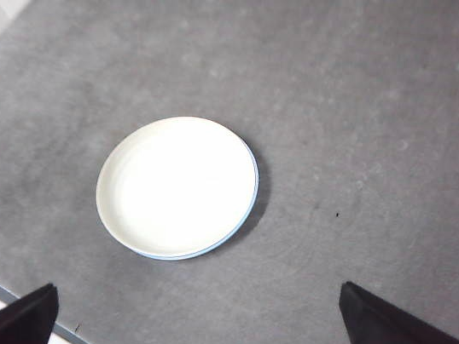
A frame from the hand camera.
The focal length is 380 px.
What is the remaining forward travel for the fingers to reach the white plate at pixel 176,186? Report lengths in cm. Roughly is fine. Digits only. 37
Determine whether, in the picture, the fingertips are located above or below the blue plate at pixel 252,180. below
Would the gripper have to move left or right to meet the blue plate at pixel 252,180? right
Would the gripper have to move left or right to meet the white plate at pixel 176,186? left
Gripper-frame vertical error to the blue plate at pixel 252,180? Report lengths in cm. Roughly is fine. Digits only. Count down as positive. 7
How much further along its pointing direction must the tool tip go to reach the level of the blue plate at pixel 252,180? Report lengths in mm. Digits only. 339
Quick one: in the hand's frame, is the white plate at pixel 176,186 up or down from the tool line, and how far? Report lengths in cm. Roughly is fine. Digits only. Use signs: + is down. 9
